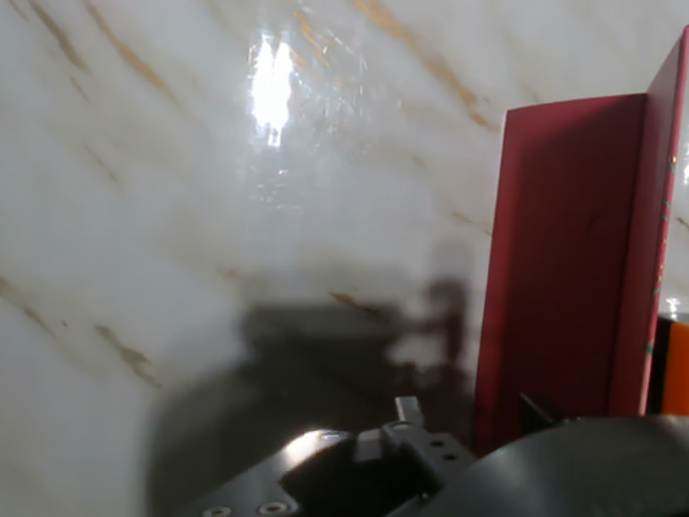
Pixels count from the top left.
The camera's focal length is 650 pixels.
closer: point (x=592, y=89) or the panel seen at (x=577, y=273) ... The panel seen at (x=577, y=273)
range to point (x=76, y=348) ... 16.2 inches
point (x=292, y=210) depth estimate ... 16.3 inches
